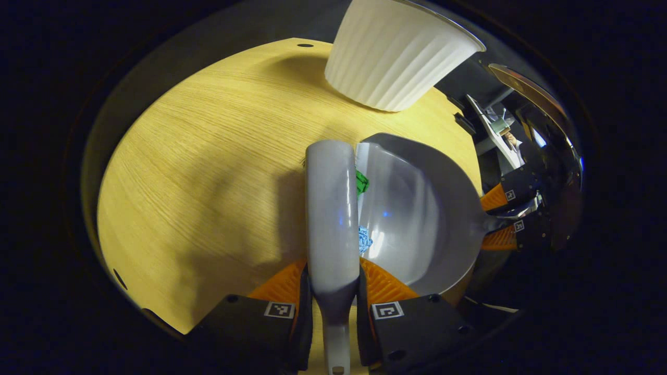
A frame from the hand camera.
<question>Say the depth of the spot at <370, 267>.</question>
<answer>10.7 cm</answer>
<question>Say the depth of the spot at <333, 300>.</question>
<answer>8.8 cm</answer>
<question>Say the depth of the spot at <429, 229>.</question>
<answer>18.4 cm</answer>
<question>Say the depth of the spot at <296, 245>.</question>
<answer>14.6 cm</answer>
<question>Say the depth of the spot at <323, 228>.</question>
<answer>9.4 cm</answer>
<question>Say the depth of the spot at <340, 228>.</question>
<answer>9.4 cm</answer>
